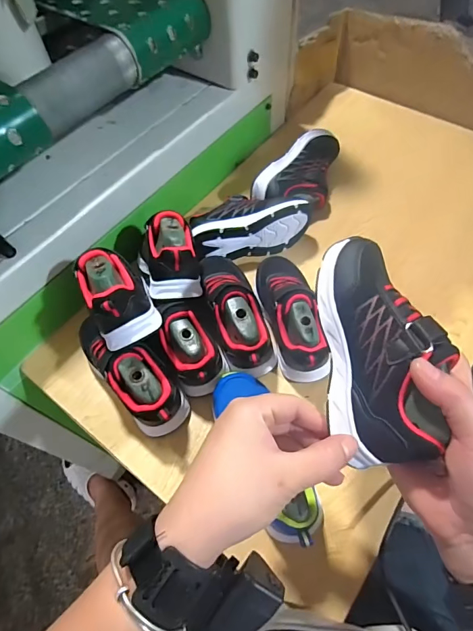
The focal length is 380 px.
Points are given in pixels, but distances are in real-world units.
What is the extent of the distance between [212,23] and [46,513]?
120.8cm

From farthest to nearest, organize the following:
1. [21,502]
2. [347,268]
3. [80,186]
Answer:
[21,502] > [80,186] > [347,268]

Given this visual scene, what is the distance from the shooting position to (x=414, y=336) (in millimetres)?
260

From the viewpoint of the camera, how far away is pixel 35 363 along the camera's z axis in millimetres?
501

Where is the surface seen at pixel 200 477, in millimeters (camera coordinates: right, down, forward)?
(-23, 103, 243)

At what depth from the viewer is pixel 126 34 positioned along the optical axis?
0.450 m

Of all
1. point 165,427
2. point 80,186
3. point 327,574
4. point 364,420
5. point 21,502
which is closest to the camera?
point 364,420

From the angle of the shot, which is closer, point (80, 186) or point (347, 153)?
point (80, 186)

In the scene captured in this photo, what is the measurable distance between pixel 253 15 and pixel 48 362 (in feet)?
1.792

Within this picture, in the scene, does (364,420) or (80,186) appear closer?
(364,420)

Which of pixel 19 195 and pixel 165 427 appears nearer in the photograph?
pixel 165 427

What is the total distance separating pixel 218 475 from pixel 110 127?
1.705ft

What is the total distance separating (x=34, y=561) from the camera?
40.09 inches

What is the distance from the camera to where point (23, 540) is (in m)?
1.032

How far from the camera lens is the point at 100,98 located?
461 mm

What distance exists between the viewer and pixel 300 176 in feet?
1.924

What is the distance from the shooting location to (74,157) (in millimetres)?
541

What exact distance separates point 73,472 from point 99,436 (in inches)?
28.28

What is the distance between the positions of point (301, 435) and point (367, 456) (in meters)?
0.048

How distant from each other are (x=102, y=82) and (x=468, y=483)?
0.530m

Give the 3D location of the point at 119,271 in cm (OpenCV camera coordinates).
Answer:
(-12.8, -4.8, 41.8)

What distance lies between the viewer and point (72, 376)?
1.612ft

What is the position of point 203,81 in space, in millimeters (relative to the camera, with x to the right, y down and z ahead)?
(-52, -368, 603)
